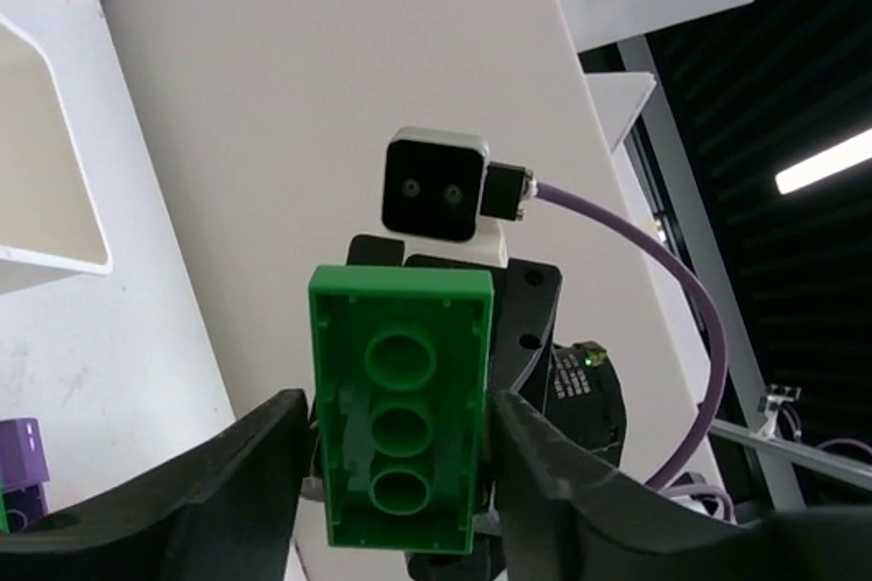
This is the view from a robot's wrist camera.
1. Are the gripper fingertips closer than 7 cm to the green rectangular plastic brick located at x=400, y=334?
Yes
